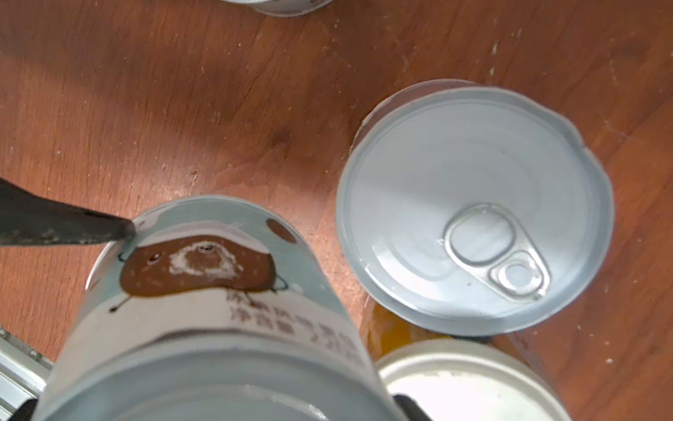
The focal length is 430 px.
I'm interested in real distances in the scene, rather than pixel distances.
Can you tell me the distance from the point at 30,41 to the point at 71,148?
0.207ft

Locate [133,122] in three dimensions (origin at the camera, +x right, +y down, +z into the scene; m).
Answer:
(-0.111, -0.045, 0.213)

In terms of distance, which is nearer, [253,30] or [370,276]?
[370,276]

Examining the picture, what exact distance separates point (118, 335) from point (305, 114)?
0.511 feet

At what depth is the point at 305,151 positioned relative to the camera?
20.9cm

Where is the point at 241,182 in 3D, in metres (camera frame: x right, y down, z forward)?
(-0.050, -0.014, 0.217)

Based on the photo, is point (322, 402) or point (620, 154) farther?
point (620, 154)

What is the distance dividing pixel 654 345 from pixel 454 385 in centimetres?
11.3

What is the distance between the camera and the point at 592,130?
0.197 m

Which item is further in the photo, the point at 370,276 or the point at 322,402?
the point at 370,276

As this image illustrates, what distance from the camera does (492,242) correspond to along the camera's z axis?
5.98 inches

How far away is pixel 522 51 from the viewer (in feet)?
0.626

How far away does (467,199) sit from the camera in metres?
0.149

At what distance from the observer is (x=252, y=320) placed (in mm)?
67

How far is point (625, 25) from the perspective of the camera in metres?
0.187

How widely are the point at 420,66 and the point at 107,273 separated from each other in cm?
15.4

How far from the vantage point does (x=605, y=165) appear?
0.201m

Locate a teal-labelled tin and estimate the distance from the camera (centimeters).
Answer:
(210,320), 6.4 centimeters
